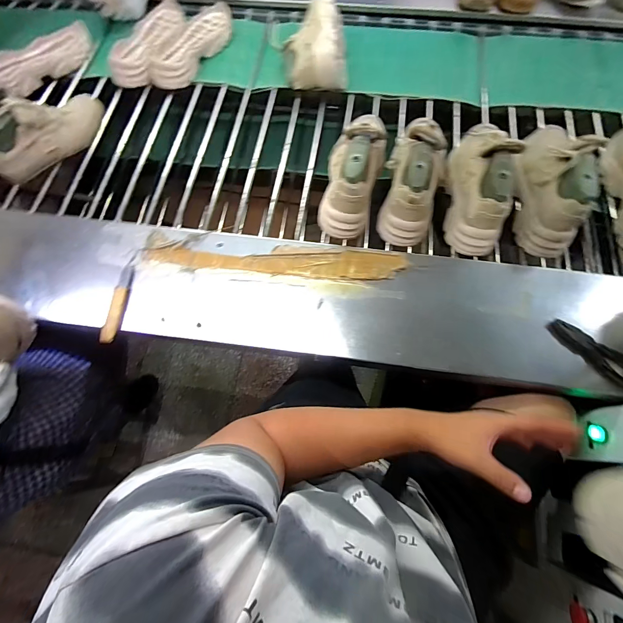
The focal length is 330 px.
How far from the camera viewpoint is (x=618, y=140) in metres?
0.803

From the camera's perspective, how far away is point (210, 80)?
3.114 ft

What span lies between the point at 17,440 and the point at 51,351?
0.703ft

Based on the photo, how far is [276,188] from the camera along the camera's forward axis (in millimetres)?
819

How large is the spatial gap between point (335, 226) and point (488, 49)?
2.665 ft

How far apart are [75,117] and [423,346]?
1.017 metres

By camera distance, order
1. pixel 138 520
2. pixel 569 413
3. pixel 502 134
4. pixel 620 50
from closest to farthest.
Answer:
pixel 138 520, pixel 569 413, pixel 502 134, pixel 620 50

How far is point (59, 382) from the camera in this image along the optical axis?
0.763m

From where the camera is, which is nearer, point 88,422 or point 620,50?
point 88,422

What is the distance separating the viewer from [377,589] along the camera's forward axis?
242mm

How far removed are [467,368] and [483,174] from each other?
38.4 centimetres

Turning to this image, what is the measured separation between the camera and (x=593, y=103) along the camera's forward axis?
3.116 ft

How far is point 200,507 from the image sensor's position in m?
0.219

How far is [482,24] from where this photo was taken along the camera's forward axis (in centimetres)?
104.4

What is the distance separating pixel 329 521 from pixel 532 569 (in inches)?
30.10

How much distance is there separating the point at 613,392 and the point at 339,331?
50.4cm

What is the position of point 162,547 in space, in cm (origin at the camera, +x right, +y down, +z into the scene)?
(-8.3, 13.2, 18.7)

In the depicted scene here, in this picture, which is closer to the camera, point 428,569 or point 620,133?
point 428,569

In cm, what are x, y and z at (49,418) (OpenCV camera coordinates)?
(-56.5, 23.0, 72.2)

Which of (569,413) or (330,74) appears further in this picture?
(330,74)

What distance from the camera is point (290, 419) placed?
419 mm

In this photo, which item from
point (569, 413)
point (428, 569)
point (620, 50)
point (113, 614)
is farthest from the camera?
point (620, 50)

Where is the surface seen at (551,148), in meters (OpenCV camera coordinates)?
(0.488, -0.331, 0.680)
